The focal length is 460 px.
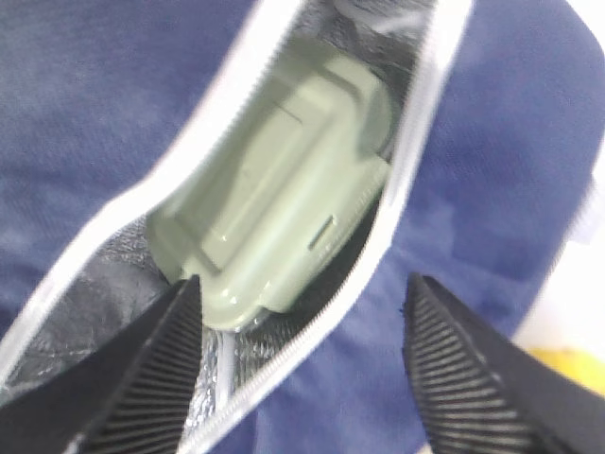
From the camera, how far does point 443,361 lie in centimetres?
9.3

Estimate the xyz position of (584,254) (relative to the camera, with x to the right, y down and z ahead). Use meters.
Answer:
(0.128, 0.021, 0.213)

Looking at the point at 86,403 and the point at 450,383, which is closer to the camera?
the point at 86,403

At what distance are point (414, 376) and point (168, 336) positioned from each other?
0.06 metres

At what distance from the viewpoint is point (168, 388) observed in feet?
0.31

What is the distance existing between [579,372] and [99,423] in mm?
216

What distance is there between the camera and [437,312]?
0.316 feet

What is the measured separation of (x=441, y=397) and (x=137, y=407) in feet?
0.19

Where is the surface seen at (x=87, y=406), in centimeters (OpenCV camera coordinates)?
(-3.1, 2.8, 6.7)

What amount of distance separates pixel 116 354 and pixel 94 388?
10mm

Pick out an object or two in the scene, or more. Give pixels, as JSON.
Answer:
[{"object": "sage-green lidded lunch box", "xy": [284, 208]}]

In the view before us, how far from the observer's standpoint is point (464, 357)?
0.272 ft

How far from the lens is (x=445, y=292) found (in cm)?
10.6

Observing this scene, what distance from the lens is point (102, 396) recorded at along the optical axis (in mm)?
69

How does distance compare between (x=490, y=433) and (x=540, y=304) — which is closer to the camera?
(x=490, y=433)

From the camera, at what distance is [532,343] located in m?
0.22

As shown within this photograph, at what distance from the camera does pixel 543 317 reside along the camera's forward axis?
220 millimetres
